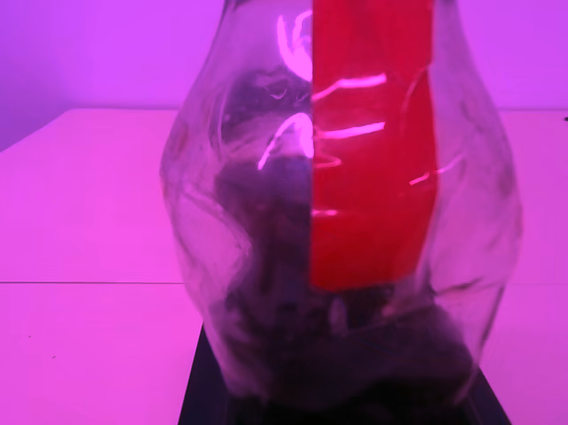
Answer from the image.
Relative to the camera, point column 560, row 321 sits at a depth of twenty-one centimetres.
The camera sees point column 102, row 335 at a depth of twenty centimetres.
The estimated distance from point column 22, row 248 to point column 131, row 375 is sixteen centimetres.
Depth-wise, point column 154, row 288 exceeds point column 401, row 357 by sixteen centimetres.
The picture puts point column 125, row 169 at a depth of thirty-eight centimetres.
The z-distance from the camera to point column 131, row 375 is eighteen centimetres.
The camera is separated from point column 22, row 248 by twenty-seven centimetres.
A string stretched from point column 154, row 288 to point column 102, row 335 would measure four centimetres.
